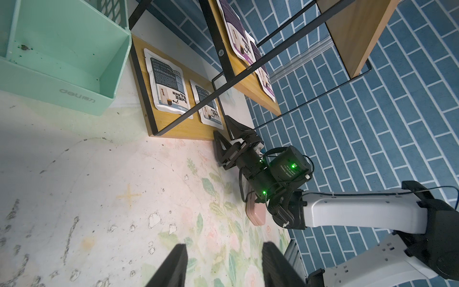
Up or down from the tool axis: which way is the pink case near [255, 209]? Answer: Down.
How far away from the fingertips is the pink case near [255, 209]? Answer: 37.6 centimetres.
